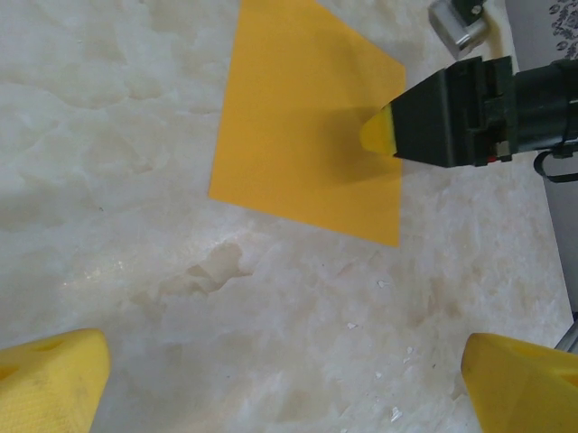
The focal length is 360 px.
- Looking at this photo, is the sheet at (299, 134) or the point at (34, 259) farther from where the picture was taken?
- The sheet at (299, 134)
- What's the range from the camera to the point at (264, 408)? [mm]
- 240 mm
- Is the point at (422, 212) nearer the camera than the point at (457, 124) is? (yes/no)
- No
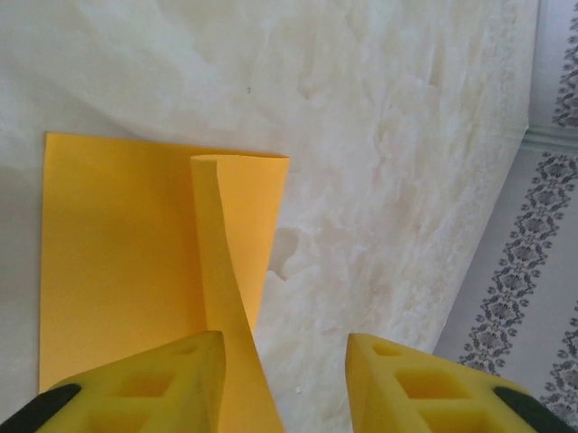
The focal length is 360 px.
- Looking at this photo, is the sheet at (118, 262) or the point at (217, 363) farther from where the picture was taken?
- The sheet at (118, 262)
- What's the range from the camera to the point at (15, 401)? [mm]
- 103 mm
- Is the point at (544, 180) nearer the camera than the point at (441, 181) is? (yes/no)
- No
